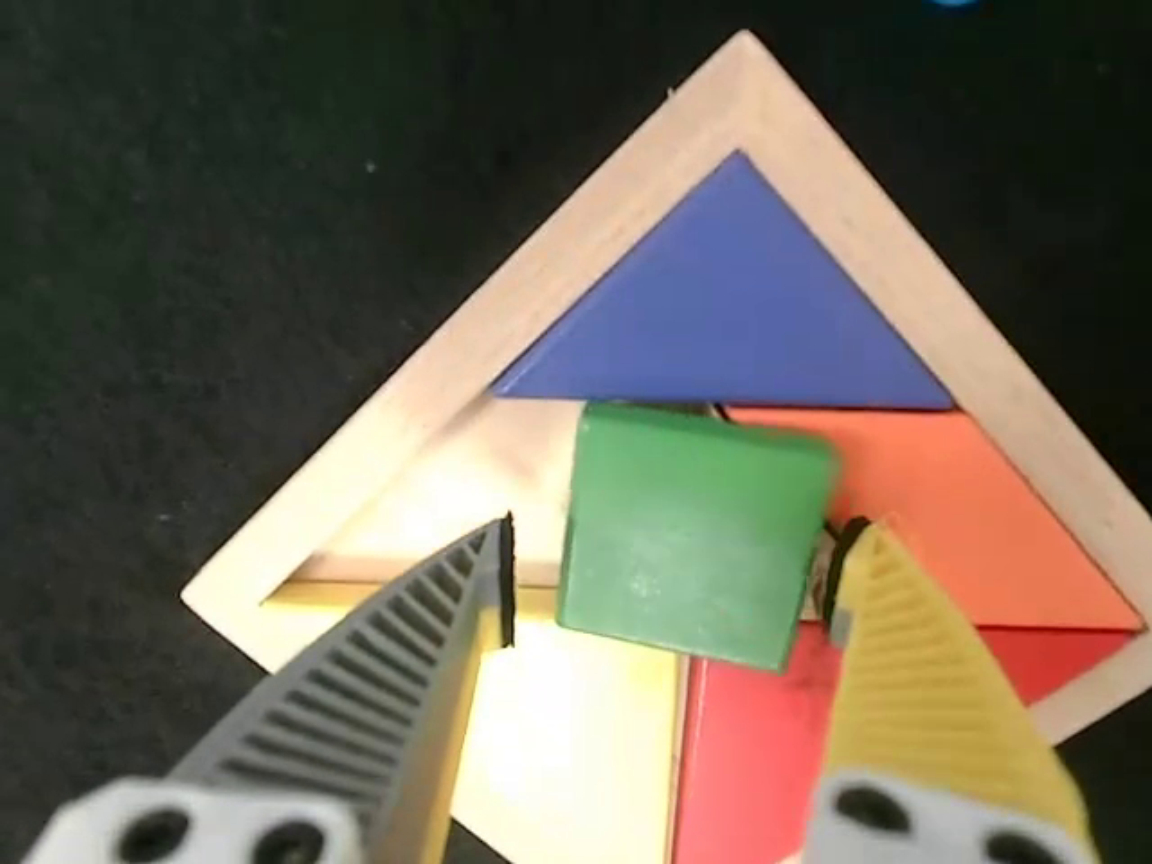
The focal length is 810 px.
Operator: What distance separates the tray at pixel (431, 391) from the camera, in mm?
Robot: 140 mm
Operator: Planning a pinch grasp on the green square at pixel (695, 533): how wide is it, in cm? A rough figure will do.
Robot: 4 cm
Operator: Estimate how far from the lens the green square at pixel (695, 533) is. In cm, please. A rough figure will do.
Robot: 13 cm
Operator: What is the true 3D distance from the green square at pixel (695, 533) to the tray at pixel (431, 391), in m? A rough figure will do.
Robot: 0.05 m
